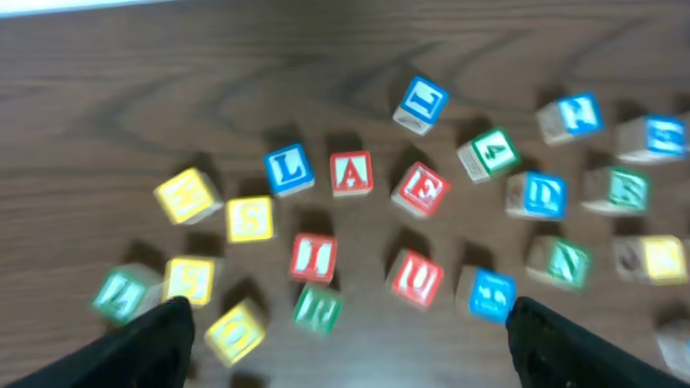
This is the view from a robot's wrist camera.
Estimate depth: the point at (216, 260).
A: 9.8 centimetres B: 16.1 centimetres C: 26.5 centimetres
C

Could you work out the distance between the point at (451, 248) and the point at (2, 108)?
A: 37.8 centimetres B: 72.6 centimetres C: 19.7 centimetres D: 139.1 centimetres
A

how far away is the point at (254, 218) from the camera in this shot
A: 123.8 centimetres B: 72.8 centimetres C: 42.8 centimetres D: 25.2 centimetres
D

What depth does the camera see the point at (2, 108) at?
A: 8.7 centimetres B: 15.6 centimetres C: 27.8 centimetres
C

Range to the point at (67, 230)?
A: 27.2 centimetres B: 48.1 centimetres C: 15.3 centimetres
A

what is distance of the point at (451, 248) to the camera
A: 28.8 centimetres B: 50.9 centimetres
A

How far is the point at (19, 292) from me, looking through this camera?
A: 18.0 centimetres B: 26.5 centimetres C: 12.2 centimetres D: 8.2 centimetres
B

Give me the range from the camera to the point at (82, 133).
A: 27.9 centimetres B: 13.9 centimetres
A

